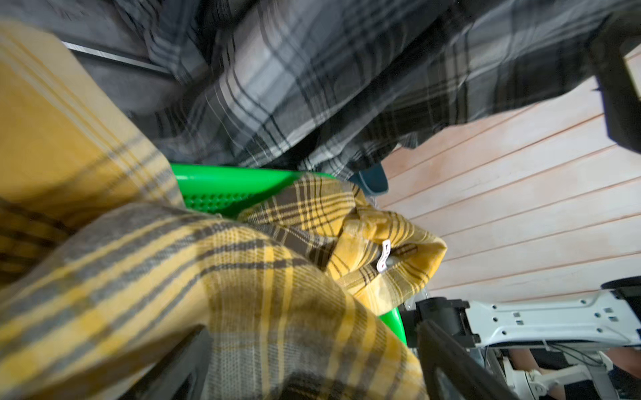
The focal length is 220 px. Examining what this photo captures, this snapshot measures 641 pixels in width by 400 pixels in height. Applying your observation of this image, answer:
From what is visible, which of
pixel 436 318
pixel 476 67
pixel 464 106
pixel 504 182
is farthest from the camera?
pixel 504 182

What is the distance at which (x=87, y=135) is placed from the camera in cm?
9.6

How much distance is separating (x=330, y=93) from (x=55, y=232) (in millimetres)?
175

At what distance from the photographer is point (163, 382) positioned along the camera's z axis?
0.065 metres

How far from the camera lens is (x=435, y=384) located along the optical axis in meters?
0.085

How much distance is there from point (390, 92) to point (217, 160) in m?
0.164

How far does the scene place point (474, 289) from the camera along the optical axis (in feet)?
2.139

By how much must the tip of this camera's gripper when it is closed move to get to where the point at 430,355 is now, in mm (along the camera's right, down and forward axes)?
(46, 6, -6)

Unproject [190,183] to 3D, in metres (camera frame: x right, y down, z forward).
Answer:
(-0.088, -0.014, 0.158)

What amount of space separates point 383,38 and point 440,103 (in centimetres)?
9.6

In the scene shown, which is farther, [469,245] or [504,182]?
[469,245]

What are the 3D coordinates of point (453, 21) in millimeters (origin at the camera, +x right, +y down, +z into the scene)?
(107, -132, 173)

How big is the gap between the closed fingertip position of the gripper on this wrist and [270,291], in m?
0.026

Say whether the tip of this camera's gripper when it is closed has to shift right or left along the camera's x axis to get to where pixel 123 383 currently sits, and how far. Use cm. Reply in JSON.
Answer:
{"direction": "left", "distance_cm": 6.2}

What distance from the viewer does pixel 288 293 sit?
10.7 cm

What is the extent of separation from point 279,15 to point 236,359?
0.165 m

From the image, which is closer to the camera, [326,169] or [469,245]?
[326,169]

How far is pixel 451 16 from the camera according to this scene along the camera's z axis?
171 mm

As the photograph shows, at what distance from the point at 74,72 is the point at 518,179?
2.453 feet

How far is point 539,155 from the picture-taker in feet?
1.692

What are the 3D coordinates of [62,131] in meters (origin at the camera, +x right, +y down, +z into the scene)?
(-0.102, -0.028, 0.090)

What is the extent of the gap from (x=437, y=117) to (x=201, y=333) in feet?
0.829

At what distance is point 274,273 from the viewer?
0.106m

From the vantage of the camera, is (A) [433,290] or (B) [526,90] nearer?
(B) [526,90]

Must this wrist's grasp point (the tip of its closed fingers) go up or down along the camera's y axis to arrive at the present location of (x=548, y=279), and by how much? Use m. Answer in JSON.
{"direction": "down", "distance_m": 0.124}

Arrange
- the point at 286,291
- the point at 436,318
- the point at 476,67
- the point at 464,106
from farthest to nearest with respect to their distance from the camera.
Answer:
the point at 436,318, the point at 464,106, the point at 476,67, the point at 286,291

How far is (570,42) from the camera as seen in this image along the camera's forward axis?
174mm
